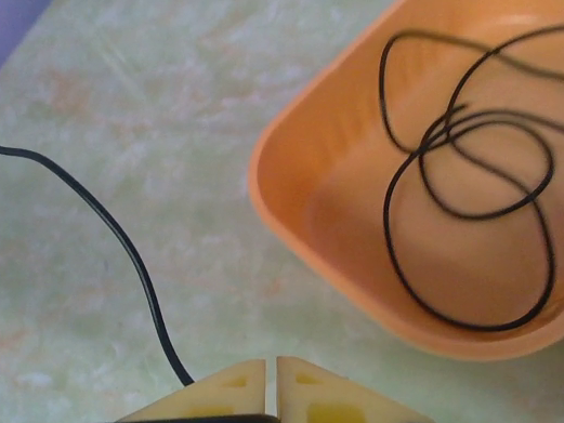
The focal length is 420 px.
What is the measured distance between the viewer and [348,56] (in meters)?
0.238

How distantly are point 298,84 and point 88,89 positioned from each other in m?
0.227

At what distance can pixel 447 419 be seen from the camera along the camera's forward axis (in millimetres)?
199

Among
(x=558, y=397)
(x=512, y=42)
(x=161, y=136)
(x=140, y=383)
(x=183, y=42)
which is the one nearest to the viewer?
(x=558, y=397)

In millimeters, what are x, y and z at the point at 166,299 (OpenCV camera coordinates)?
(-76, 58, 274)

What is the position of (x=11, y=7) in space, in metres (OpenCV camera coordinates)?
(-0.372, -0.282, 0.561)

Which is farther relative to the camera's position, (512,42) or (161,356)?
(512,42)

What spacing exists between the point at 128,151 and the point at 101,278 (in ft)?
0.373

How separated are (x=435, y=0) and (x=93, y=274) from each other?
0.294m

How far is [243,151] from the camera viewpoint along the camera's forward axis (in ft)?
1.037

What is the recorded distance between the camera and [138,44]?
429 mm

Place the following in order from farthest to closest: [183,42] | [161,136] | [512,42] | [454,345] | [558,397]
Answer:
1. [183,42]
2. [161,136]
3. [512,42]
4. [558,397]
5. [454,345]

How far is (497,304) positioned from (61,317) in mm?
278

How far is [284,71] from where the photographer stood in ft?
1.129

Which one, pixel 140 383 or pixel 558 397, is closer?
pixel 558 397

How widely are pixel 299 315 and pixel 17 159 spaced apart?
328 mm

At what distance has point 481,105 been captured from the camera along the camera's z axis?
27.1cm

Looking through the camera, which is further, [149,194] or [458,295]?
[149,194]

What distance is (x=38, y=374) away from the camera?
0.274 meters

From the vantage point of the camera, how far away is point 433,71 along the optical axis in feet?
0.952

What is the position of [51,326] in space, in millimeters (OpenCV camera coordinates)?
(-164, 82, 290)

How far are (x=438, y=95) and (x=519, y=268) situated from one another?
0.126 meters

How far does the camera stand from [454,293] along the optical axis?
221mm
